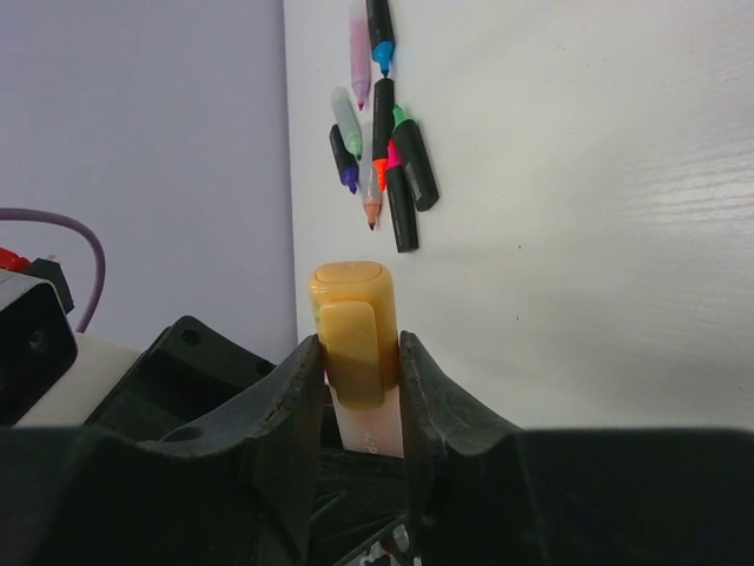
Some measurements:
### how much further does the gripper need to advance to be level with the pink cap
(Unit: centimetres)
25.9 cm

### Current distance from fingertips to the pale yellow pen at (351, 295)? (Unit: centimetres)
3.0 cm

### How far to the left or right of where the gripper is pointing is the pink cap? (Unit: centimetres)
1.9 cm right

